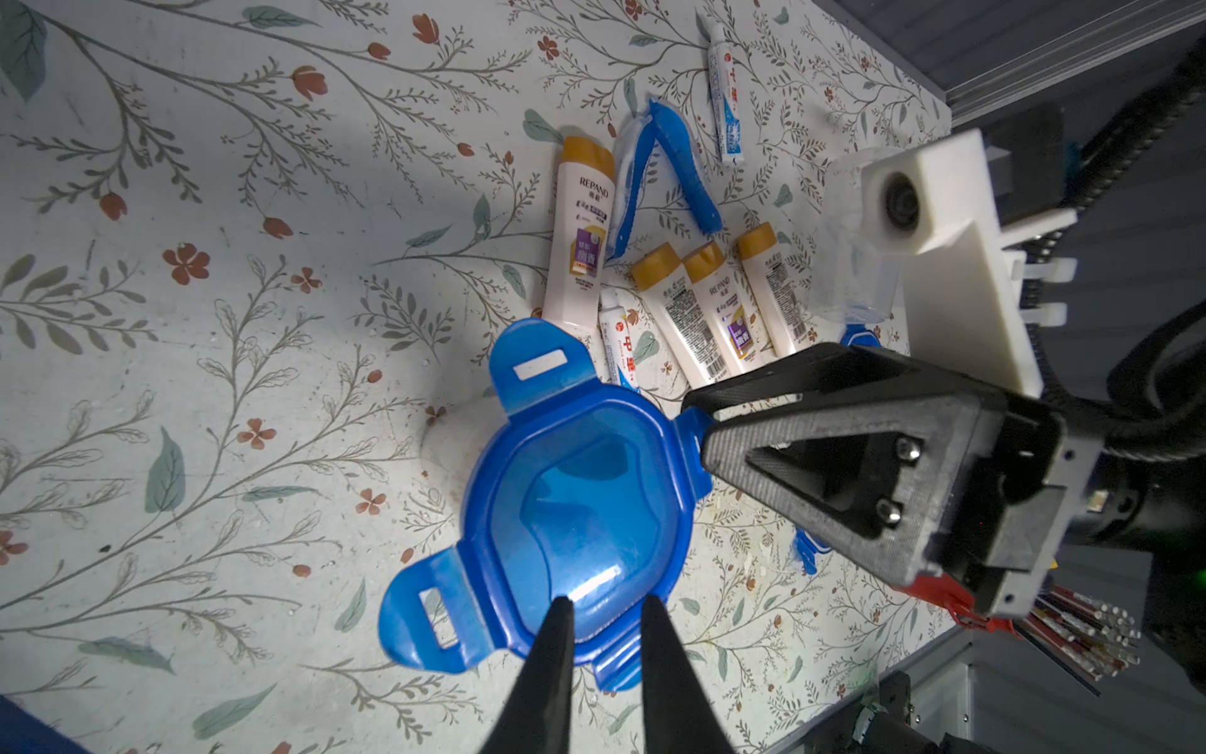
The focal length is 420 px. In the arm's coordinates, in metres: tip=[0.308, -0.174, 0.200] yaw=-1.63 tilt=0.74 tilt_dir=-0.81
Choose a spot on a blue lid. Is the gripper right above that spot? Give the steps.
Blue lid: pixel (588, 485)
Spot straight below the gripper: (543, 568)
Gap right in the picture ≈ 0.015 m
Gap up in the picture ≈ 0.021 m
Picture right, in the arm's axes = (cos(yaw), sin(yaw)) = (cos(-1.63), sin(-1.63)) = (-0.059, -0.998)
Picture up, in the arm's axes = (-sin(yaw), cos(yaw)) = (0.998, -0.059)
Move = gap right × picture right + gap up × picture up = 0.015 × (-0.059, -0.998) + 0.021 × (0.998, -0.059) = (0.020, -0.016) m
Target = tip + move = (0.308, -0.174) + (0.020, -0.016) = (0.328, -0.190) m
Distance to move = √(0.020² + (-0.016)²) = 0.026 m
Lined up (within 0.02 m)? 0.026 ≥ 0.02, so no
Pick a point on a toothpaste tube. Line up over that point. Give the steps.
Toothpaste tube: pixel (722, 71)
Spot straight below the gripper: (543, 568)
Gap right in the picture ≈ 0.216 m
Gap up in the picture ≈ 0.300 m
Picture right, in the arm's axes = (cos(yaw), sin(yaw)) = (cos(-1.63), sin(-1.63)) = (-0.059, -0.998)
Picture up, in the arm's axes = (-sin(yaw), cos(yaw)) = (0.998, -0.059)
Move = gap right × picture right + gap up × picture up = 0.216 × (-0.059, -0.998) + 0.300 × (0.998, -0.059) = (0.287, -0.233) m
Target = tip + move = (0.308, -0.174) + (0.287, -0.233) = (0.595, -0.407) m
Distance to move = √(0.287² + (-0.233)²) = 0.370 m
Already lined up (within 0.02 m)? 0.370 ≥ 0.02, so no
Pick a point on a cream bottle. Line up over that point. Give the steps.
Cream bottle: pixel (659, 273)
Spot straight below the gripper: (543, 568)
Gap right in the picture ≈ 0.147 m
Gap up in the picture ≈ 0.131 m
Picture right, in the arm's axes = (cos(yaw), sin(yaw)) = (cos(-1.63), sin(-1.63)) = (-0.059, -0.998)
Picture up, in the arm's axes = (-sin(yaw), cos(yaw)) = (0.998, -0.059)
Move = gap right × picture right + gap up × picture up = 0.147 × (-0.059, -0.998) + 0.131 × (0.998, -0.059) = (0.122, -0.154) m
Target = tip + move = (0.308, -0.174) + (0.122, -0.154) = (0.430, -0.328) m
Distance to move = √(0.122² + (-0.154)²) = 0.196 m
Already lined up (within 0.02 m)? 0.196 ≥ 0.02, so no
